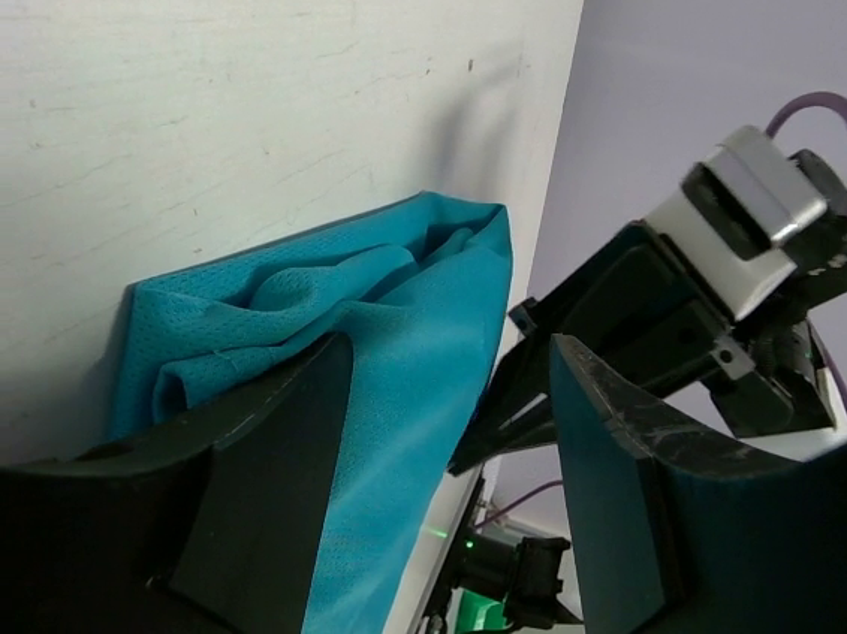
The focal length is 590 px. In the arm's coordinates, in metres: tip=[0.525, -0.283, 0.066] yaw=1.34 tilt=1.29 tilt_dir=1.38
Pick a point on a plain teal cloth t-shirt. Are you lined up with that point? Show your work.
Plain teal cloth t-shirt: pixel (410, 275)
Spot straight below the gripper: (347, 323)
Error right in the picture: about 0.042 m
Error up in the picture: about -0.025 m (as if seen from straight overhead; perspective puts the point's pixel above the landing spot)
Picture right, in the arm's axes = (cos(yaw), sin(yaw)) = (cos(1.34), sin(1.34)) = (0.229, 0.973)
Picture up, in the arm's axes = (-sin(yaw), cos(yaw)) = (-0.973, 0.229)
Move = error right * picture right + error up * picture up = 0.042 * (0.229, 0.973) + (-0.025) * (-0.973, 0.229) = (0.034, 0.035) m
Target = tip + move = (0.525, -0.283) + (0.034, 0.035) = (0.559, -0.248) m
Distance to move = sqrt(0.034^2 + 0.035^2) = 0.049 m
Lined up (within 0.02 m)? 0.049 >= 0.02, so no
